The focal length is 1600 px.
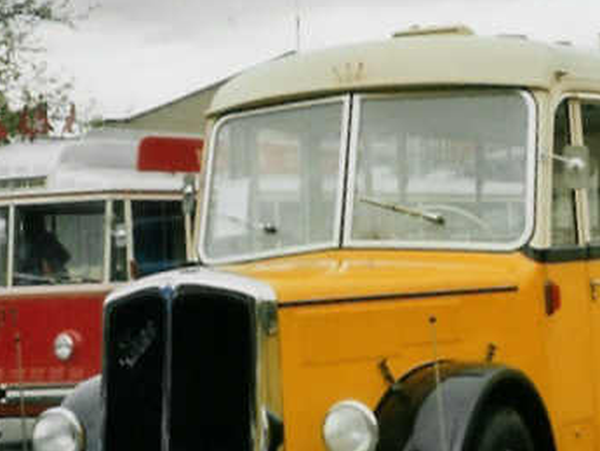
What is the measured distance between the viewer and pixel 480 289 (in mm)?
7379

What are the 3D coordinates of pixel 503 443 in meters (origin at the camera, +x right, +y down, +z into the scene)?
(0.89, 0.95, 6.97)

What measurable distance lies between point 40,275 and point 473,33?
25.4 feet

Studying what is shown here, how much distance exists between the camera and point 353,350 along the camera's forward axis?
275 inches

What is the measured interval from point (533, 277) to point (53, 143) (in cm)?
894

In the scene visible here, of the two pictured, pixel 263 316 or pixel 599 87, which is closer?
pixel 263 316

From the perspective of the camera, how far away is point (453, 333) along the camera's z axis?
7.28 meters

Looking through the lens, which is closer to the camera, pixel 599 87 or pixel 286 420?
pixel 286 420

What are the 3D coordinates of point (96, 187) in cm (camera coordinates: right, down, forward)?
(-187, -35, 1512)

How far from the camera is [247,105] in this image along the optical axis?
27.9ft

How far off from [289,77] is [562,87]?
1412 millimetres

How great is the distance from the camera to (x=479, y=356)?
290 inches

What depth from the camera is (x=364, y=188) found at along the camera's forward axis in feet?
25.9

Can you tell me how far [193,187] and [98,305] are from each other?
6130mm

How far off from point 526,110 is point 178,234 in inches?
314

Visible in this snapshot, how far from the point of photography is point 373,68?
26.5 feet

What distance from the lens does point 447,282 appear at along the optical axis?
24.0ft

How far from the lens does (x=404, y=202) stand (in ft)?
25.9

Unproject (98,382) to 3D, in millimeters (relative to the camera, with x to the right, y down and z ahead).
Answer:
(-914, 714, 7448)

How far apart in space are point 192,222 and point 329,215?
4.07 ft

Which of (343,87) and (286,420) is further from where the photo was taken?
(343,87)
